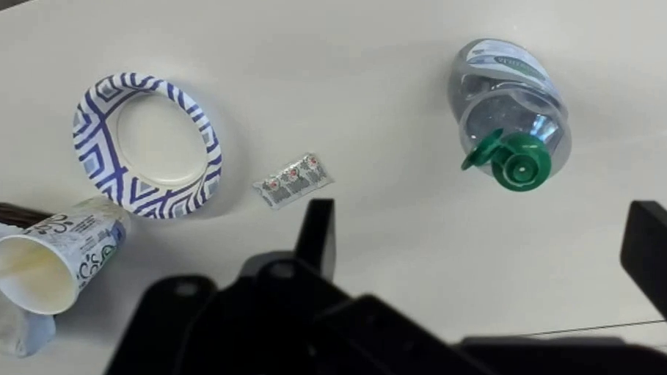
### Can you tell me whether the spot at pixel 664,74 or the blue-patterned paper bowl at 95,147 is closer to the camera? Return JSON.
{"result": "spot at pixel 664,74"}

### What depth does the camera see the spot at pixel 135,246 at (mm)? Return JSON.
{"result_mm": 655}

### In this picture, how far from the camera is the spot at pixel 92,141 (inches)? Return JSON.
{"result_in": 22.8}

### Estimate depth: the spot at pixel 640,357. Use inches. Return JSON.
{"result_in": 3.5}

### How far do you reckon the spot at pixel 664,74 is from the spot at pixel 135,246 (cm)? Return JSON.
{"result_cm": 58.2}

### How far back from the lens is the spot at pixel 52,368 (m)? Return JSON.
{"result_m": 0.783}

